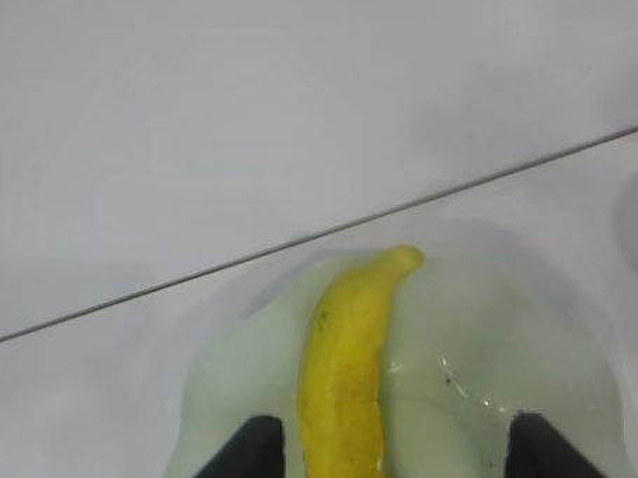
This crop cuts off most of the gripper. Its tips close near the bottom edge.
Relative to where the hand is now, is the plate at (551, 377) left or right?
right

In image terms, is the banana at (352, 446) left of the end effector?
Yes.

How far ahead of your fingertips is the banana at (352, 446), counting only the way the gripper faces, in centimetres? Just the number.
17.5

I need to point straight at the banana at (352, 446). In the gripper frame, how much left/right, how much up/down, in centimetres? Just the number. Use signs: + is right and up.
[-1.7, -11.6]

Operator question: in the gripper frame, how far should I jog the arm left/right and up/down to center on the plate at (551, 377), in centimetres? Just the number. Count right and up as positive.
[8.0, -9.3]

